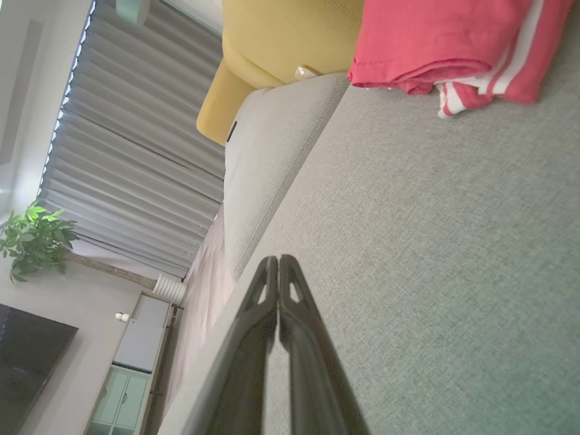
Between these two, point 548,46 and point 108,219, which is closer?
point 548,46

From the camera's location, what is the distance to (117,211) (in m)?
3.80

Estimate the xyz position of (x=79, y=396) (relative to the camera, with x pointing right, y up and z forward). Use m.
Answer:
(-1.654, -1.399, 2.103)

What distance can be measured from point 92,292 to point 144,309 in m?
0.76

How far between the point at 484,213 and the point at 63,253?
12.936ft

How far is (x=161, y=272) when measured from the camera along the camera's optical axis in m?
4.20

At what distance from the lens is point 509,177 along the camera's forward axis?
15.4 cm

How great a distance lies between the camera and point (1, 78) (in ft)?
8.52

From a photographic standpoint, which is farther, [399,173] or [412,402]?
[399,173]

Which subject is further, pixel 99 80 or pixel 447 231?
pixel 99 80

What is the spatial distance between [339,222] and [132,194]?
4.08 m

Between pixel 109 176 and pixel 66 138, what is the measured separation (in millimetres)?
605

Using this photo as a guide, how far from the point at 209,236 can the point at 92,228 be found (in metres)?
1.65

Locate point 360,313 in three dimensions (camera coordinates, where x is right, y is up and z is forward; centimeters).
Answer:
(4.7, -6.3, 19.3)

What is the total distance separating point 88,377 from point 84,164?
2.50m

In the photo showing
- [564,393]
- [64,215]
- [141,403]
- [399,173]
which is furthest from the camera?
[64,215]

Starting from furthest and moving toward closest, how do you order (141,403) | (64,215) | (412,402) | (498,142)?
(64,215), (141,403), (498,142), (412,402)

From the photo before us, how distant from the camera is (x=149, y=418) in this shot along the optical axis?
229.0cm

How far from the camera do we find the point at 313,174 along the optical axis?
0.37m

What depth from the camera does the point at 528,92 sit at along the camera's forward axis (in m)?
0.16

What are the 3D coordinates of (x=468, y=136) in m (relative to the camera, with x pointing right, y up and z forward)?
(0.107, 0.049, 0.186)

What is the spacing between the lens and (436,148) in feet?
0.67

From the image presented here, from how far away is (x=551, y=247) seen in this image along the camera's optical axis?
126mm
